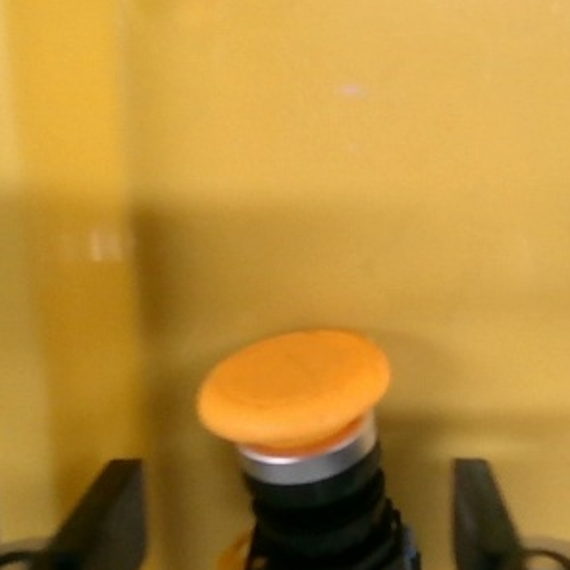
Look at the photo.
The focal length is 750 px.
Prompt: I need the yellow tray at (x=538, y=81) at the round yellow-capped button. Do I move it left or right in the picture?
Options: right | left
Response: left

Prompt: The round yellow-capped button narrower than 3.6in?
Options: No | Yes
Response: Yes

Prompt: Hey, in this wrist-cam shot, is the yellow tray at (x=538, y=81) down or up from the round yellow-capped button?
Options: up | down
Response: up

